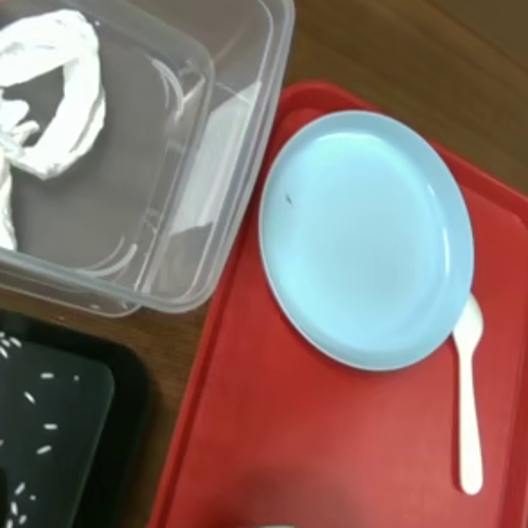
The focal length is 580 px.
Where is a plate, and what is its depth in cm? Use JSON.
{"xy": [365, 225], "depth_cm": 42.9}
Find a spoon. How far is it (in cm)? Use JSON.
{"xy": [469, 325], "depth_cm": 46.0}
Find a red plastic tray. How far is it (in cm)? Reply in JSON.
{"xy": [313, 449], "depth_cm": 38.6}
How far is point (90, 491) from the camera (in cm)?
31.7
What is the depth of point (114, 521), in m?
0.316
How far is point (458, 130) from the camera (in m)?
0.493
